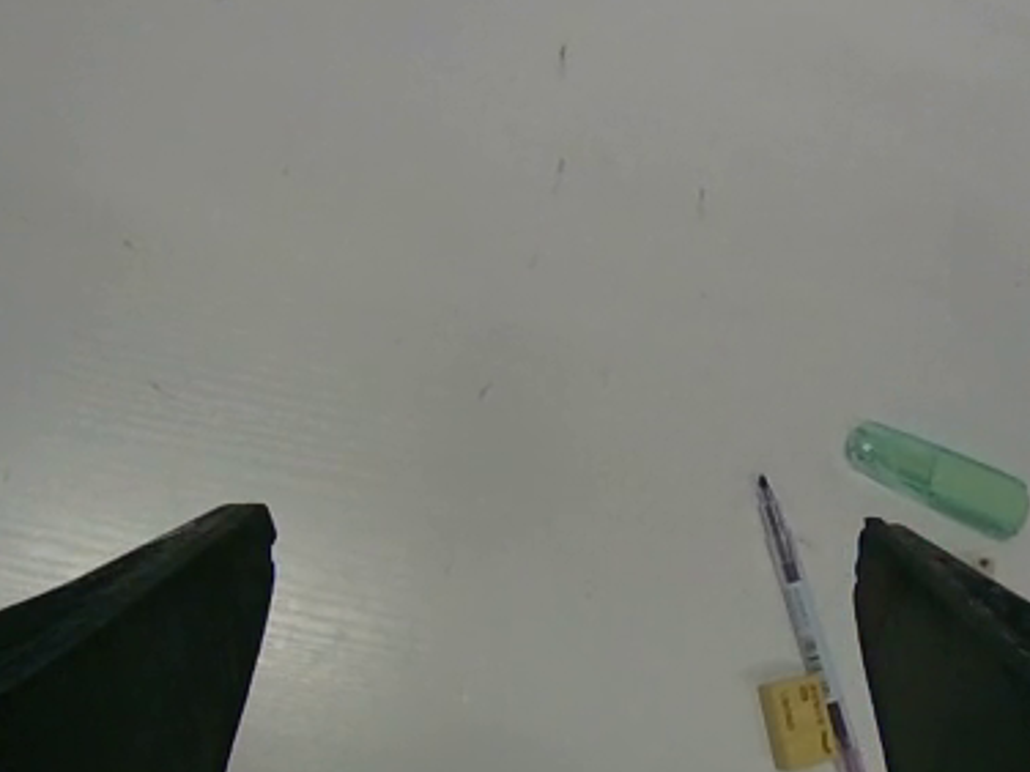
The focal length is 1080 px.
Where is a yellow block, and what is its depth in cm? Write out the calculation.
Position in the image: (798, 724)
Edges: (789, 680), (807, 766)
Size in the image = √((807 − 789)² + (766 − 680)²) = 88 px
Real size ≈ 3.2 cm
Distance = focal length × real size / size in the image = 1080 × 3.2 / 88 = 39.3 cm
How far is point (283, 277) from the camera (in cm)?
40.2
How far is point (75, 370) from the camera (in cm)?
37.1
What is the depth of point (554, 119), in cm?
45.5
